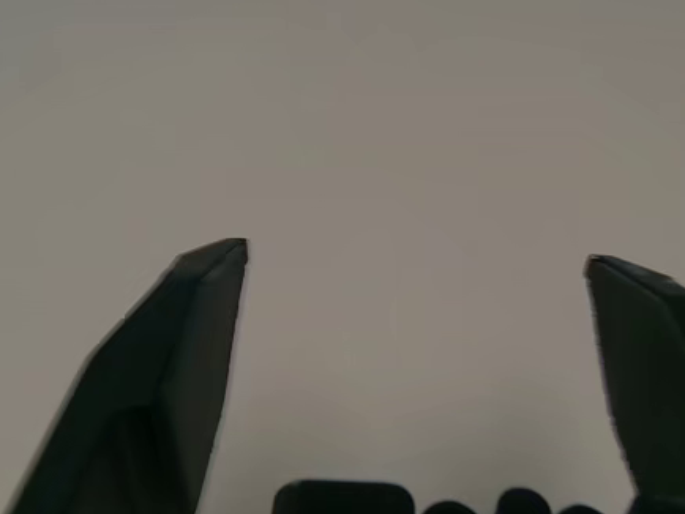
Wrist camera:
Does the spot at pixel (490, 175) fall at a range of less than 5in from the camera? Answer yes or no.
no
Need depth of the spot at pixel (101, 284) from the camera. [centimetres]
approx. 26.9cm
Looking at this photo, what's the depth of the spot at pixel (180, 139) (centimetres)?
approx. 32.8cm
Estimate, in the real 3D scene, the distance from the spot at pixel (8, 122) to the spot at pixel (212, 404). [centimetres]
approx. 32.6cm
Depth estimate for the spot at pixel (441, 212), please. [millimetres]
approx. 266mm
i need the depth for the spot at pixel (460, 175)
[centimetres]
approx. 27.9cm
